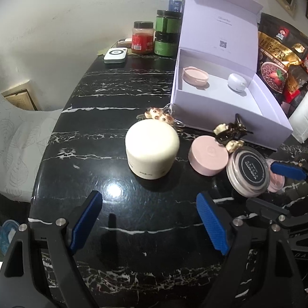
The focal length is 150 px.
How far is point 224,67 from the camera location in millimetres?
301

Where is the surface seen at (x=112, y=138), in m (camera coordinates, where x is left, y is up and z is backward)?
(0.057, 0.022, -0.193)

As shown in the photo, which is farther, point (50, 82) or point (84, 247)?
point (50, 82)

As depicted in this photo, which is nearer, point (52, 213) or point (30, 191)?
point (52, 213)

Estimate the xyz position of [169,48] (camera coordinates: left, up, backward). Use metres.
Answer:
(-0.047, 0.312, -0.349)

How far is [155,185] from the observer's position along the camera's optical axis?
0.163 meters

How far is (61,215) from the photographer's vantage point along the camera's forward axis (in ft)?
0.427

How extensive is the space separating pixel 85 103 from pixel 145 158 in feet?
0.588

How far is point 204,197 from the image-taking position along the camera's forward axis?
10.4 cm

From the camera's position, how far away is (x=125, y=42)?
382mm

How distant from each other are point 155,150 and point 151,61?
0.335m

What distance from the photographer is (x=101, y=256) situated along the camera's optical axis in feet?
0.373

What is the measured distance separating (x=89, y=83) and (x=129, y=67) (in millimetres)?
113

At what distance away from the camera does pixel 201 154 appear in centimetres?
16.4

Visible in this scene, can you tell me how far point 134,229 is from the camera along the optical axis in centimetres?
13.3

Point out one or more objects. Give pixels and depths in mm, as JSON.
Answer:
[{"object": "cream jar", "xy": [152, 148], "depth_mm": 130}, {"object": "beaded trinket", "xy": [158, 115], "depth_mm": 166}, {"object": "black marble bench", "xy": [112, 78], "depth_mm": 281}]

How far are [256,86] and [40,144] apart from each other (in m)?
0.804

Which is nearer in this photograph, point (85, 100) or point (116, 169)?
point (116, 169)
